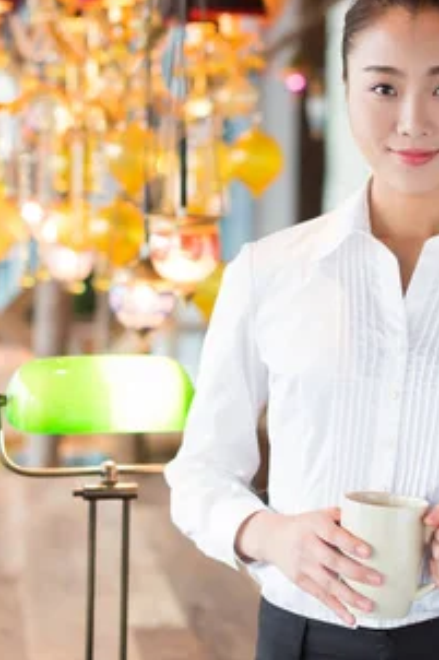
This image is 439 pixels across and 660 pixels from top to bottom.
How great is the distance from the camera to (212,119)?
341 centimetres

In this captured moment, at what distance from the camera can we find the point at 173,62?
10.3ft

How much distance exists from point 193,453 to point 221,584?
1.71 m

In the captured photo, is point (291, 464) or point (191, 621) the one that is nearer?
point (291, 464)

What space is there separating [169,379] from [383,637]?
54 cm

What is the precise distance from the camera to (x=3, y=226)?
3.69m

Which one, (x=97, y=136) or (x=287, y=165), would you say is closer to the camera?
(x=97, y=136)

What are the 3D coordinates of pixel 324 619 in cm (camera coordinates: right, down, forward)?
(10, 28, 164)

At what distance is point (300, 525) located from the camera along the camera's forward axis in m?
1.58

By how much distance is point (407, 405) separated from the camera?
64.7 inches

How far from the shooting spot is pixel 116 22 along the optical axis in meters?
3.46

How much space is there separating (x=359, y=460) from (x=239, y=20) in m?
2.00

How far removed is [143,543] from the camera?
382cm

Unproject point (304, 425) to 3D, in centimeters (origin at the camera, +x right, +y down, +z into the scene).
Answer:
(9, 9, 168)

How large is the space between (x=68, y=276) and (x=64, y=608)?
2.17 feet

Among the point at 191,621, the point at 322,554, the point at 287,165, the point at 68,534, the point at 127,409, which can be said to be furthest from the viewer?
the point at 287,165

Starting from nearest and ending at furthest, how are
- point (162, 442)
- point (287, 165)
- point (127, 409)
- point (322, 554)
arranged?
point (322, 554) → point (127, 409) → point (162, 442) → point (287, 165)

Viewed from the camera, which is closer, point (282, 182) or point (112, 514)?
point (112, 514)

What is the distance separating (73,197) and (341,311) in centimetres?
178

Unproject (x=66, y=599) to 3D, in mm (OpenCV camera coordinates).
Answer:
(-296, 522, 3259)

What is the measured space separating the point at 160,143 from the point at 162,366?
5.93 feet

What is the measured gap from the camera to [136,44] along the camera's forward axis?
12.0ft

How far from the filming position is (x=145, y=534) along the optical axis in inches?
154
